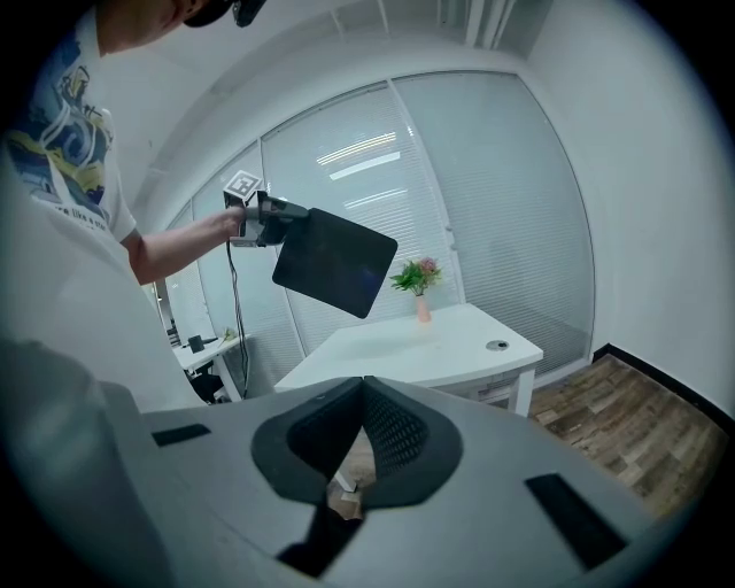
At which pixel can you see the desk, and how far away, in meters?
[414,346], 0.597 meters

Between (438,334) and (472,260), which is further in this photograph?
(472,260)

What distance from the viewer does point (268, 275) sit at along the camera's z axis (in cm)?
118.4

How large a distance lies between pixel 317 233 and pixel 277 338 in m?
1.16

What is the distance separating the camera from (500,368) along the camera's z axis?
0.35 metres

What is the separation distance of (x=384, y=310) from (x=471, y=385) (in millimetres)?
695

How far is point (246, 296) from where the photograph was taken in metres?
1.26

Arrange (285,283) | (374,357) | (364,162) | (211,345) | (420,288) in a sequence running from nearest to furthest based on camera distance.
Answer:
(285,283)
(374,357)
(420,288)
(364,162)
(211,345)

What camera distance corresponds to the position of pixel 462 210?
0.86m

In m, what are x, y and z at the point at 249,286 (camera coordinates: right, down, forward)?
(-0.952, -0.047, 1.242)

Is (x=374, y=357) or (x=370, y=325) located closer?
(x=374, y=357)

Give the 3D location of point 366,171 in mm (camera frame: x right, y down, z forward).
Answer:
(-7, -740, 940)

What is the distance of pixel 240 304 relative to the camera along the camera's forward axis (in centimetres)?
129.4

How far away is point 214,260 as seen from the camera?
1.31 meters

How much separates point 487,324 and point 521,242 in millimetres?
644

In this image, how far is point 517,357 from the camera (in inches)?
13.53

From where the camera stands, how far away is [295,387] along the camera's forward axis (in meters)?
0.50

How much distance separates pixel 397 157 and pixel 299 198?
2.266 ft
